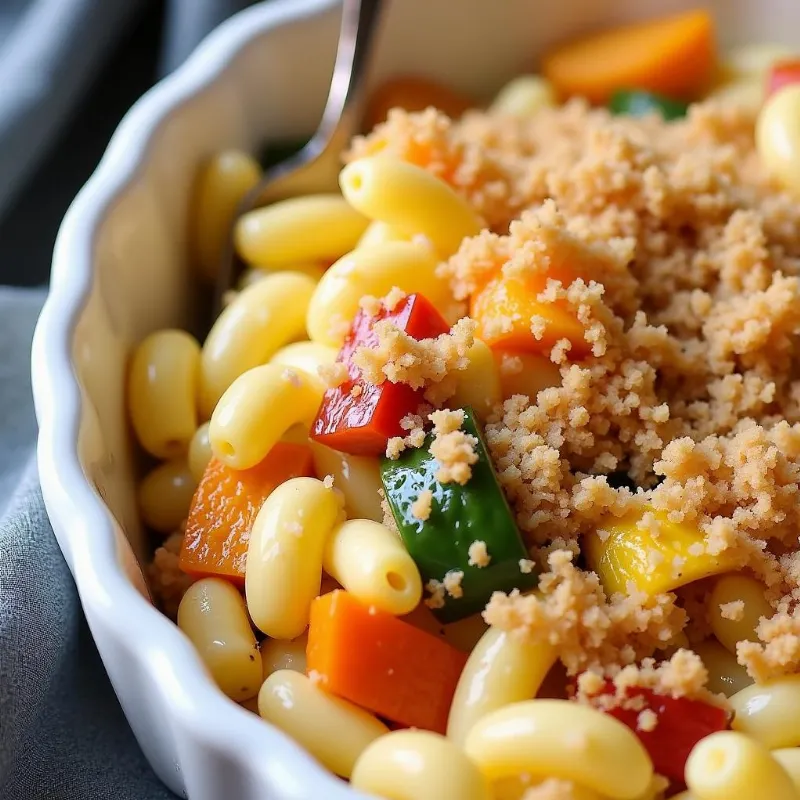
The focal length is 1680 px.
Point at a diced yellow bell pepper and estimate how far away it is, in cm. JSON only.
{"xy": [650, 555], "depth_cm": 22.0}
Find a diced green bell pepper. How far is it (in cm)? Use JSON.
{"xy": [457, 525], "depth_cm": 22.0}
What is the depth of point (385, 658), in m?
0.213
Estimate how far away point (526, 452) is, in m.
0.229
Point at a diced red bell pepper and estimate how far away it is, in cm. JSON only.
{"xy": [365, 400], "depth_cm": 22.9}
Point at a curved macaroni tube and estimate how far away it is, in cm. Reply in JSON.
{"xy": [288, 554], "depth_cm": 22.1}
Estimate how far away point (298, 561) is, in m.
0.221
